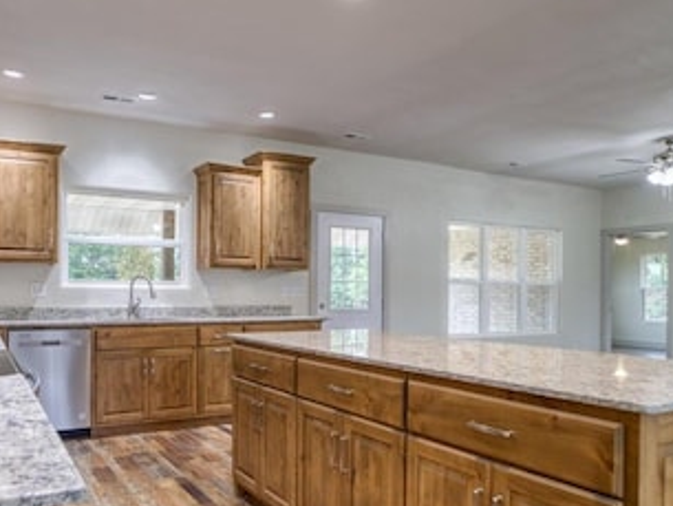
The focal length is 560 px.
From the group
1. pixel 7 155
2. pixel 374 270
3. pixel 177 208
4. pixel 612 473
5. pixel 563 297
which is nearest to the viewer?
pixel 612 473

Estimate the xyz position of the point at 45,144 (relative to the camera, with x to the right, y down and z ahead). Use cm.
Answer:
(-230, -84, 416)

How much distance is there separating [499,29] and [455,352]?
2085 mm

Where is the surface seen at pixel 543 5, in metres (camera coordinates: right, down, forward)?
(1.01, -1.25, 3.21)

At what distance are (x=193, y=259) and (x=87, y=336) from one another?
4.58 feet

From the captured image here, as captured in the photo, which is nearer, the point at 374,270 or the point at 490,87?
the point at 490,87

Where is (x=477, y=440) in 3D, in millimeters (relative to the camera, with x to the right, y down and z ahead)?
(387, 546, 1677)

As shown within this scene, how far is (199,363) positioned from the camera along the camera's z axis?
4.42 meters

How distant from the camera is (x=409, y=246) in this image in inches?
266

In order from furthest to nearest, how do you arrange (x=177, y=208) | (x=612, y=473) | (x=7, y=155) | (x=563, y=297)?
(x=563, y=297) > (x=177, y=208) > (x=7, y=155) > (x=612, y=473)

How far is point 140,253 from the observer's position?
4.89 metres

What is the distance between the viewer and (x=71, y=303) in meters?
4.49

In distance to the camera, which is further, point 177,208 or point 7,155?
point 177,208

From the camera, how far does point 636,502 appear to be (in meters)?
1.35

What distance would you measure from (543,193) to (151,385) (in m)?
6.05

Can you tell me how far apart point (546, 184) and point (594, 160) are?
1356 mm

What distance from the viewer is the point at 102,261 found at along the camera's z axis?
4691 mm

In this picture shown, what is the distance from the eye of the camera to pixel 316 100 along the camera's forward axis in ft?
15.0

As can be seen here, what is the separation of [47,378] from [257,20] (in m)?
2.79

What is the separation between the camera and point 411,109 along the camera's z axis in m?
4.89

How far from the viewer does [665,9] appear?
11.0 ft

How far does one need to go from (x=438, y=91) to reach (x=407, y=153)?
2.02 m

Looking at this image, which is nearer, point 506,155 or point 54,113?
point 54,113
